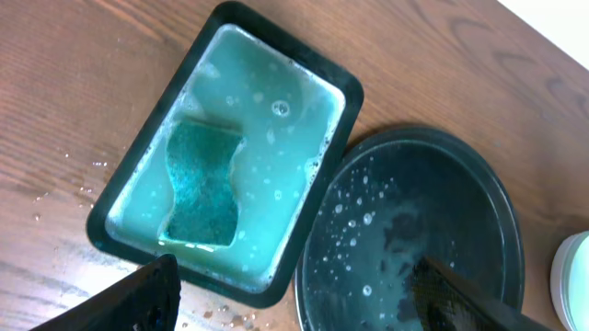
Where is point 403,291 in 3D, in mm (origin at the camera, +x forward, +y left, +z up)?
(381, -137, -161)

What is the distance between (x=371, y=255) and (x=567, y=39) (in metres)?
0.56

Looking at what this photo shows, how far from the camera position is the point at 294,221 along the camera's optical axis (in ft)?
1.11

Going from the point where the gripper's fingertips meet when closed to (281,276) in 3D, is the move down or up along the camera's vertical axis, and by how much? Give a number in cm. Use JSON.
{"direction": "down", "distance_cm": 8.5}

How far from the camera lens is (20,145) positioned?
263 millimetres

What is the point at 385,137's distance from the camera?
1.280 feet

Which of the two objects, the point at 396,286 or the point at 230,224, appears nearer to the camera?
the point at 230,224

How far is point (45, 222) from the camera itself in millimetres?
263

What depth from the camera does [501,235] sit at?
45.0 centimetres

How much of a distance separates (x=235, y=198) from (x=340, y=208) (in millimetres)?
128

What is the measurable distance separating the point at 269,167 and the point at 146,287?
261mm

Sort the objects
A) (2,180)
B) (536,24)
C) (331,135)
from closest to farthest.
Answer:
(2,180) < (331,135) < (536,24)

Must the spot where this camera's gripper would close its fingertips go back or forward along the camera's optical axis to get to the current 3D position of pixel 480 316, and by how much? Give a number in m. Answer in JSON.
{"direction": "back", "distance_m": 0.033}

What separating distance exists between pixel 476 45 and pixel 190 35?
1.468 feet

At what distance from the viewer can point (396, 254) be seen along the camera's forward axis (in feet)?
1.26

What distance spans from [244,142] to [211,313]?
180 millimetres

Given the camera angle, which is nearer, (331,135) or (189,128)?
(189,128)

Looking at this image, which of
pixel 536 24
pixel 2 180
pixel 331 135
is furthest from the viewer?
pixel 536 24

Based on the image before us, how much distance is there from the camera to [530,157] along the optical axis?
0.51m

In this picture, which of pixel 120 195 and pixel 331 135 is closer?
pixel 120 195

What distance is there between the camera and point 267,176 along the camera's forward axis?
0.33m

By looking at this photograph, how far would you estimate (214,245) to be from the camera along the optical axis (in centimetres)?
30.4

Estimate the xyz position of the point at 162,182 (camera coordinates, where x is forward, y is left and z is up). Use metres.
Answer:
(0.296, 0.134, -0.017)

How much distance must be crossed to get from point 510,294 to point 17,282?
59.1 centimetres

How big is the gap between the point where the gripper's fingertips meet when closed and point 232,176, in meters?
0.23

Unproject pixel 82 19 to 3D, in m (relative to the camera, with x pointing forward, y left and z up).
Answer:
(0.292, 0.212, 0.144)

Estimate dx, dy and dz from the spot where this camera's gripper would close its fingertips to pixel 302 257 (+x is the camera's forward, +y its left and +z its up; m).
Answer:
(0.240, -0.007, -0.070)
